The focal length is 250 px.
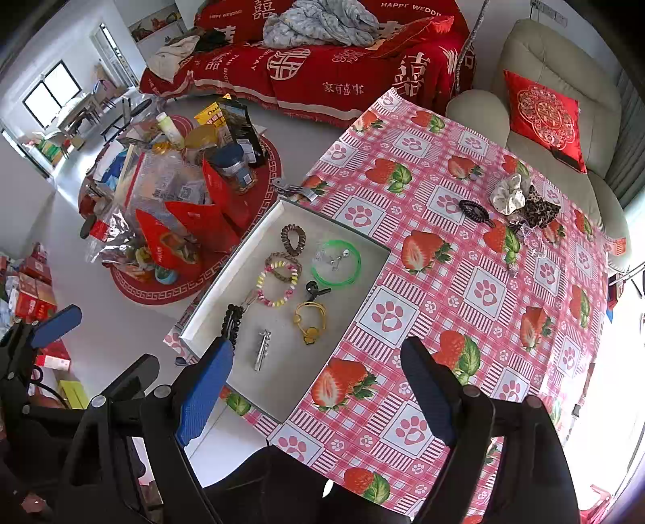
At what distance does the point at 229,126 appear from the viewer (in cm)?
64.2

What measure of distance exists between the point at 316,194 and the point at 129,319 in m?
1.174

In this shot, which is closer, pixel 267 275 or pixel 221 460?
pixel 267 275

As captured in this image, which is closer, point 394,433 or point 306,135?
point 394,433

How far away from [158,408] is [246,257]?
360 mm

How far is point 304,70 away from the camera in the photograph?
962 millimetres

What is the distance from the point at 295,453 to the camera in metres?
0.291

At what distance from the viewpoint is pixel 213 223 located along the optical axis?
52.9 centimetres

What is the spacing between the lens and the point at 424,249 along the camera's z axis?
0.380m

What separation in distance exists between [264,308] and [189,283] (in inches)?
15.45

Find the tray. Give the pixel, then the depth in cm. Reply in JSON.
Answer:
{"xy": [201, 318], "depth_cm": 37.3}

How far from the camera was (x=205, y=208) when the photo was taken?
488 millimetres

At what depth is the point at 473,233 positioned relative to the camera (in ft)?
1.241

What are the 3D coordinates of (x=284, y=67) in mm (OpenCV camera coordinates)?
(-170, -1134, 990)

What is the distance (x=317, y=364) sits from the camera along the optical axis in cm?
33.5

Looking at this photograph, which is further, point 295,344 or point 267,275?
point 267,275

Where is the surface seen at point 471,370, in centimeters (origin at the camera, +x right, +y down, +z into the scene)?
(23.5, 14.4, 30.2)

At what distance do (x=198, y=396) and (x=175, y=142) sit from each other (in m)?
0.960
